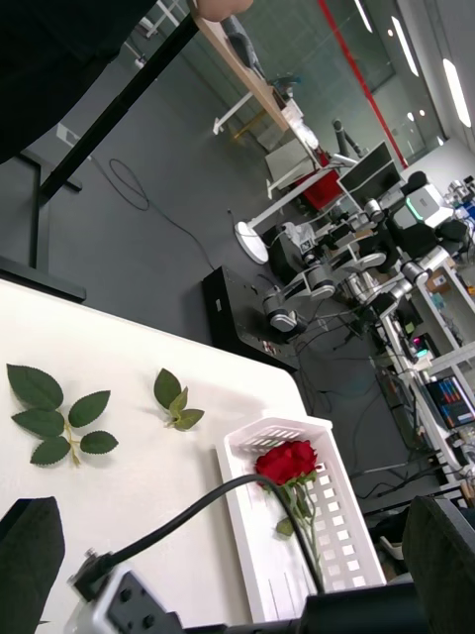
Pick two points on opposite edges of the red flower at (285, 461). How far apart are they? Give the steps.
True span ≈ 6.0 cm
Edge pixels: (278, 447), (293, 478)
Span in pixels = √((293 − 278)² + (478 − 447)²) = 34 px
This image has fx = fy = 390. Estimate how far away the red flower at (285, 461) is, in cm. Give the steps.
Distance = focal length × true span / span in pixels = 390 × 6.0 / 34 = 68.8 cm
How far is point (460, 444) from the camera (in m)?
2.537
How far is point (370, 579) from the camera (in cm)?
67.8
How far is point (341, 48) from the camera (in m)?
5.065
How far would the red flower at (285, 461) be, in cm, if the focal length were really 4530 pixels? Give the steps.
Distance = focal length × true span / span in pixels = 4530 × 6.0 / 34 = 799.4 cm
